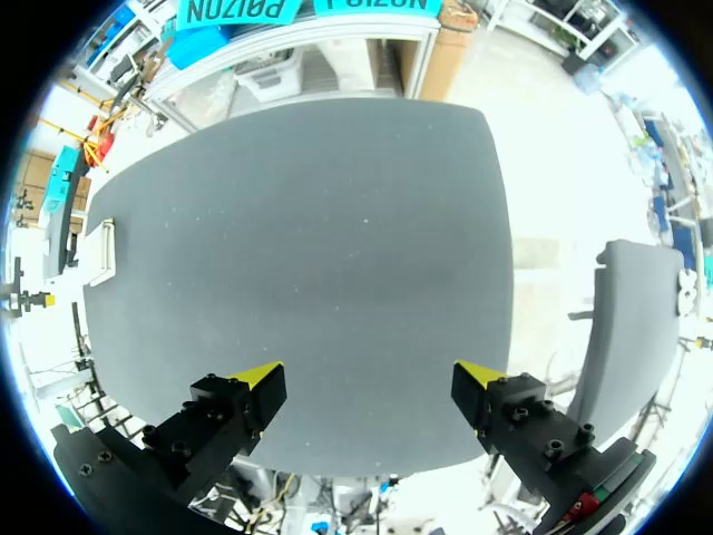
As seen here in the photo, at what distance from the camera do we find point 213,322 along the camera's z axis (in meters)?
0.326

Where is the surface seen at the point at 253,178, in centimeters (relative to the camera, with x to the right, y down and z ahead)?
(-18.6, -16.0, 32.6)

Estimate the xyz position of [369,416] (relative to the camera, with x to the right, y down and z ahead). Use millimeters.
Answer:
(1, 218, 326)

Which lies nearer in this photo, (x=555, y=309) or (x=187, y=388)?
(x=187, y=388)

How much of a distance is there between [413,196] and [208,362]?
1.436 feet

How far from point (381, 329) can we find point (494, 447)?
0.871 feet

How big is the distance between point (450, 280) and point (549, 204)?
1.012 m

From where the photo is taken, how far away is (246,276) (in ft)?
1.070

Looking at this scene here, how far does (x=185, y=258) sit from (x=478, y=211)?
19.61 inches

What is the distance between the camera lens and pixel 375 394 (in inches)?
12.84

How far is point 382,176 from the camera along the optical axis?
0.327 metres

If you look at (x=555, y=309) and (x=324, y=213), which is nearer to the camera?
(x=324, y=213)

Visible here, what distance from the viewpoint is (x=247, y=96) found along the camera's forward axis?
100.3cm

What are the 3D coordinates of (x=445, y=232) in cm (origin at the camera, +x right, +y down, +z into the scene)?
(11.1, -6.6, 32.7)

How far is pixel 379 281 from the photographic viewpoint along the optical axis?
1.072 feet

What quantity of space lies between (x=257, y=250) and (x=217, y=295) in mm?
105

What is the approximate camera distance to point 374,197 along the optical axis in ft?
1.072

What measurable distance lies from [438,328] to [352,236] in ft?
0.588

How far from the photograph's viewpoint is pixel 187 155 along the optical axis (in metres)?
0.326

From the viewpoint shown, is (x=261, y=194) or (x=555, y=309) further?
(x=555, y=309)

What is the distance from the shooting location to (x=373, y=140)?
327mm
